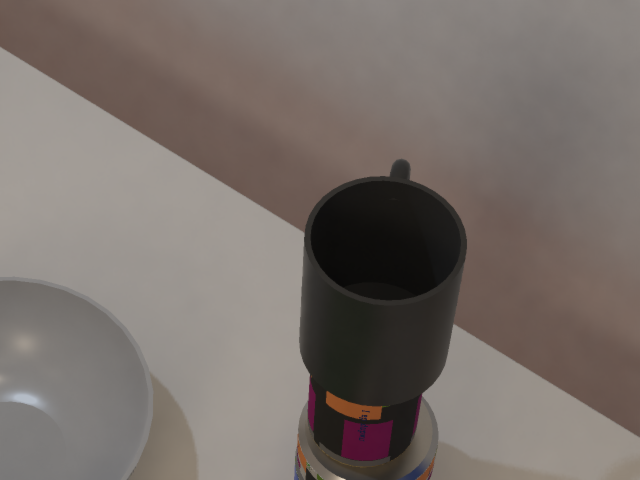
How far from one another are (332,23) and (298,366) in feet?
0.81

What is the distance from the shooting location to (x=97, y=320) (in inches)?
40.21

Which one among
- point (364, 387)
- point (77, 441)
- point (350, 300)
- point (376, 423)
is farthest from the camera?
point (77, 441)

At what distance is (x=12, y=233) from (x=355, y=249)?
369 millimetres

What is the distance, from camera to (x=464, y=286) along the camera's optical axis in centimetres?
124.9

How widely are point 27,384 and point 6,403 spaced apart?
0.02m

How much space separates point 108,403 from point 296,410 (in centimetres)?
12.3

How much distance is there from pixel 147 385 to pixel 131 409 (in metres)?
0.03

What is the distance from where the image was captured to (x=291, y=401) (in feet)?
3.46

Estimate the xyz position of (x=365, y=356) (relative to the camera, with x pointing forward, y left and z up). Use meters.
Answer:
(0.794, -0.023, -0.058)

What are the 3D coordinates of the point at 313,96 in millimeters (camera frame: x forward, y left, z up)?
(1208, 5, 108)

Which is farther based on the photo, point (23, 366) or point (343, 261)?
point (23, 366)

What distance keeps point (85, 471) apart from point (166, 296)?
15.0 centimetres

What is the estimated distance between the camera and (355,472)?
0.94 m

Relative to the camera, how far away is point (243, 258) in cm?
112.4

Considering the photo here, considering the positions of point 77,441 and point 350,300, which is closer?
point 350,300

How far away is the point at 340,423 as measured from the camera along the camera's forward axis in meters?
0.91

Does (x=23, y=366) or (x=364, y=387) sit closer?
(x=364, y=387)

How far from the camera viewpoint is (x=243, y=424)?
1.04 meters

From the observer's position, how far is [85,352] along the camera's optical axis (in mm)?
1034

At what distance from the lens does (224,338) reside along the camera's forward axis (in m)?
1.08

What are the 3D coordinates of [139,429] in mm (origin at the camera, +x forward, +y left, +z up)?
(984, 111, -117)

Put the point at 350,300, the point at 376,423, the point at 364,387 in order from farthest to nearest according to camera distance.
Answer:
the point at 376,423 > the point at 364,387 > the point at 350,300
